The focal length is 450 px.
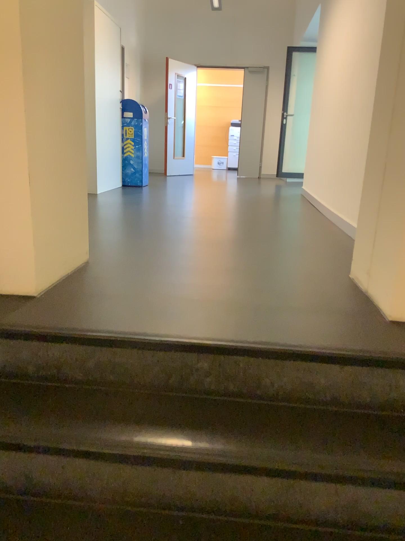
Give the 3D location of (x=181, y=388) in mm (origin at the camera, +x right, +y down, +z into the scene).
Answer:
(-60, 366, 1322)

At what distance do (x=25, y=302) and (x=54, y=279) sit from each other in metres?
0.24

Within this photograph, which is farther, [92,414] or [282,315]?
[282,315]

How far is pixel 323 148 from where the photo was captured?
3848 millimetres

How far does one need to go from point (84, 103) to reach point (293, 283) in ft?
4.04

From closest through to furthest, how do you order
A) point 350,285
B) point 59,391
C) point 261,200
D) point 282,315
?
point 59,391 → point 282,315 → point 350,285 → point 261,200

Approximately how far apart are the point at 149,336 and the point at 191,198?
3410 mm

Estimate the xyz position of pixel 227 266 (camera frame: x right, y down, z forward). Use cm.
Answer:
(12, 1, 211)

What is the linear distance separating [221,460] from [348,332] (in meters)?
0.60

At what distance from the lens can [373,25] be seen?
3.21m

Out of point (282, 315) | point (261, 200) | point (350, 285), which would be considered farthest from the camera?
point (261, 200)

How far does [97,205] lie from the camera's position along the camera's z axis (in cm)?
388

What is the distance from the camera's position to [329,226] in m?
3.38

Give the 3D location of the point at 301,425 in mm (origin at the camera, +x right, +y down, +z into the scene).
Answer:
(269, 431, 1208)

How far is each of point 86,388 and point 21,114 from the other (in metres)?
0.90

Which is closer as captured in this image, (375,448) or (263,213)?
(375,448)

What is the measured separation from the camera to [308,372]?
129 centimetres

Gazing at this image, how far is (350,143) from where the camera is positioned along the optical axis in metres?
3.42

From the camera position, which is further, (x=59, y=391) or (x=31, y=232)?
(x=31, y=232)

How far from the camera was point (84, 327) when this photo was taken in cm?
135

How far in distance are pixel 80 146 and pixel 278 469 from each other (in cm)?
154

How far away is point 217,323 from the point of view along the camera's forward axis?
4.68ft

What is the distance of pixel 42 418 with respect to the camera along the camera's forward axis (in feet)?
3.86
